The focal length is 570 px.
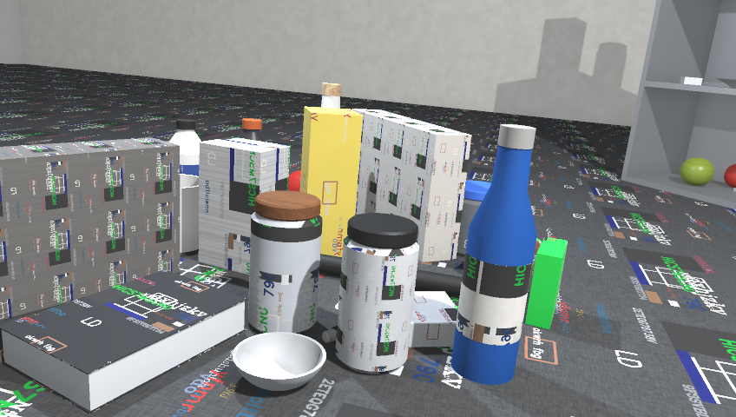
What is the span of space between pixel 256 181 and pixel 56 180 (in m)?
0.211

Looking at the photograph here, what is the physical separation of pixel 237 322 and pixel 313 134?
11.13 inches

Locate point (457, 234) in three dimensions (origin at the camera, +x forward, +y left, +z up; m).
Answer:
(0.833, -0.130, -0.038)

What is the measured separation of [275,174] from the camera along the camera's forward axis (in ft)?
2.354

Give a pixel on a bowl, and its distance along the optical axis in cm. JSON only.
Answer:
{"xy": [279, 360], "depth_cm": 52.4}

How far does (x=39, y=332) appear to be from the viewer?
18.85 inches

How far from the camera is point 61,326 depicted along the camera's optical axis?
0.491 metres

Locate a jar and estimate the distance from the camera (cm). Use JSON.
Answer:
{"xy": [377, 292], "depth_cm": 49.6}

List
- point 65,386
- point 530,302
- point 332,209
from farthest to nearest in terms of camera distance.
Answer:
point 332,209 → point 530,302 → point 65,386

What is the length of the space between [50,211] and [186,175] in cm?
27.0

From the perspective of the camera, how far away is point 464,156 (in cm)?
80.1

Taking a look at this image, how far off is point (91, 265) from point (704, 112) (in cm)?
167.7

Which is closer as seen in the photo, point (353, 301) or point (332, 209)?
point (353, 301)

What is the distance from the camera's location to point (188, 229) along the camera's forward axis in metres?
0.779

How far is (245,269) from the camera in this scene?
28.49 inches

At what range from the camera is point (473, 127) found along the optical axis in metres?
2.628

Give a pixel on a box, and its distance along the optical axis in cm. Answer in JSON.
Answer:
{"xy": [234, 195], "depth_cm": 70.6}

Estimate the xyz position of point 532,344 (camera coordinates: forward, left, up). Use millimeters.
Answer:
(605, -173, -143)

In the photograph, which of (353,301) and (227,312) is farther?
(227,312)

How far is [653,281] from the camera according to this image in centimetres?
82.2
